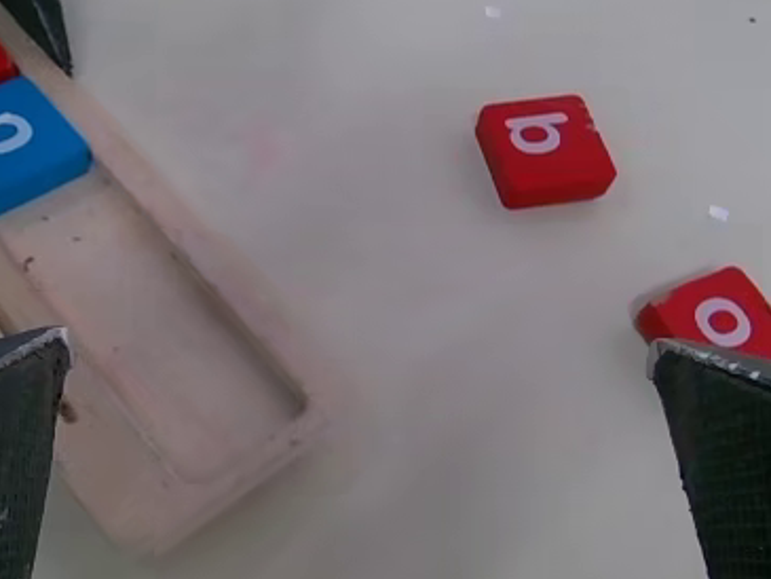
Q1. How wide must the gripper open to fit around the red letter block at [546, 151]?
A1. 3.2 cm

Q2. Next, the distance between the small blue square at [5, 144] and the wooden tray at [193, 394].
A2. 8.4 cm

